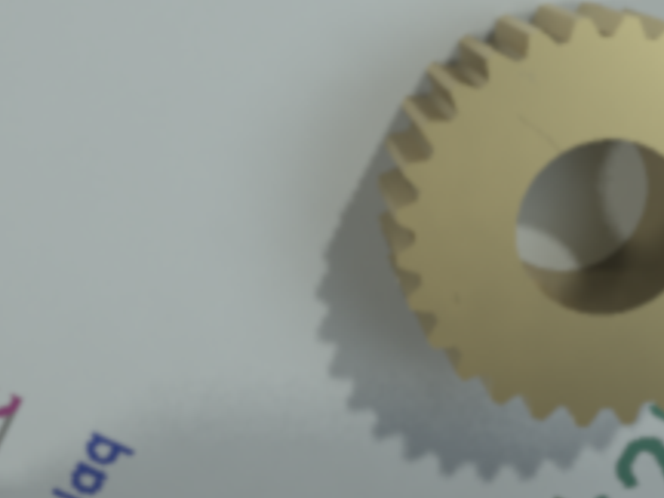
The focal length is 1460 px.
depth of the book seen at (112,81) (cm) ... 12
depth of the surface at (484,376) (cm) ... 12
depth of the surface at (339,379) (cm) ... 13
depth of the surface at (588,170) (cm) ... 13
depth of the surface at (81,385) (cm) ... 13
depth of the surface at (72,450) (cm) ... 13
